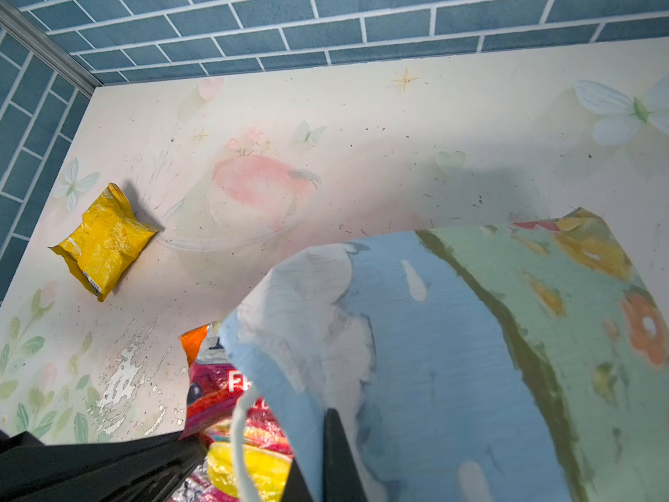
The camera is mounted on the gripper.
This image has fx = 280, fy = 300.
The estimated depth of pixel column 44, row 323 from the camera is 17 inches.
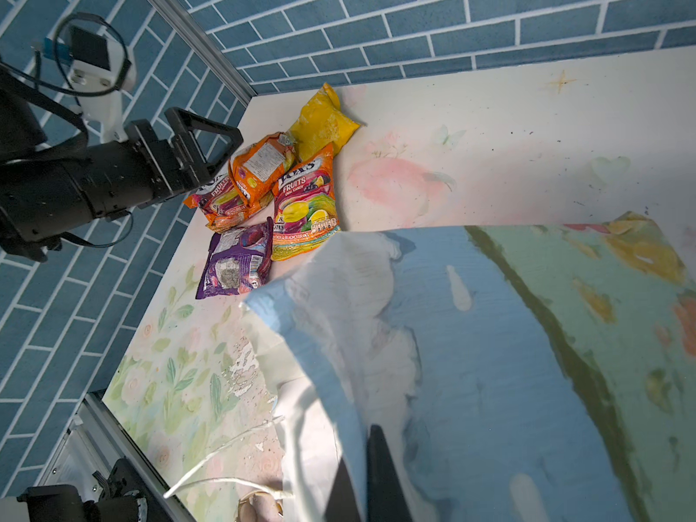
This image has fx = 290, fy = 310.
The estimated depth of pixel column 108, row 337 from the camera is 25 inches.
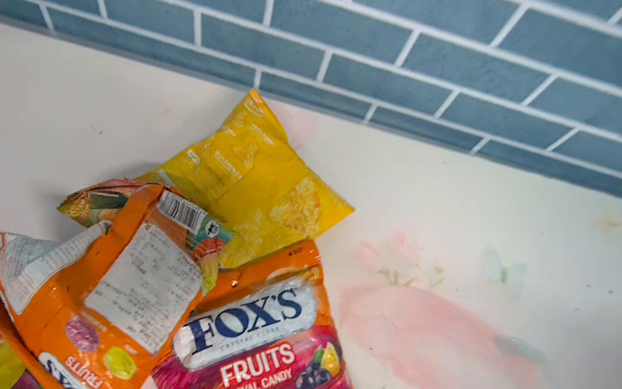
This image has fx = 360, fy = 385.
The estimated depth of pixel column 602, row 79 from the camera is 13 inches.
